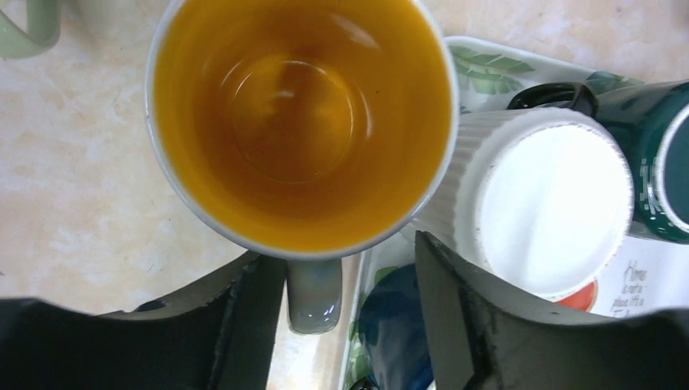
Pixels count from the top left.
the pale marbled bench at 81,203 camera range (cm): 19
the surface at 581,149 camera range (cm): 14
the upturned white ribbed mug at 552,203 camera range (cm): 14
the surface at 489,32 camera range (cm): 23
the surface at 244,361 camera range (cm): 9
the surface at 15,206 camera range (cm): 19
